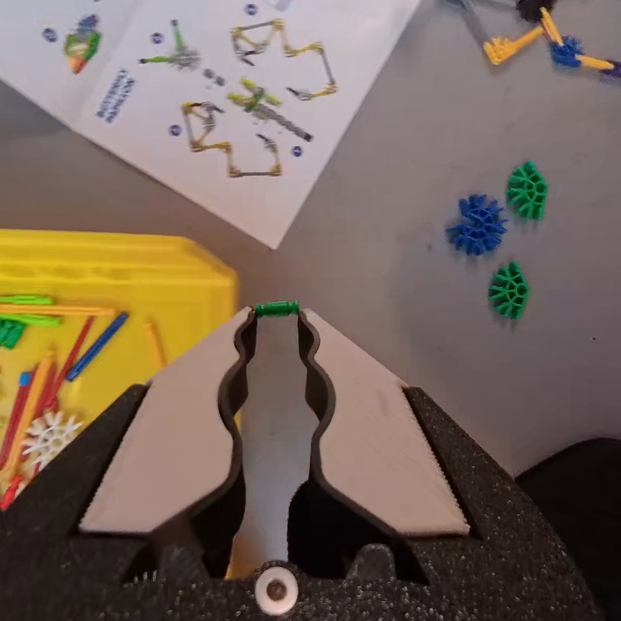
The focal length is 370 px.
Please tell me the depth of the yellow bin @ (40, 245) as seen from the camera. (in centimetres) 13.4
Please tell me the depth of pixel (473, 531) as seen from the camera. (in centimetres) 6.2
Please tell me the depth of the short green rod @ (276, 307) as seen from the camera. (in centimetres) 15.3
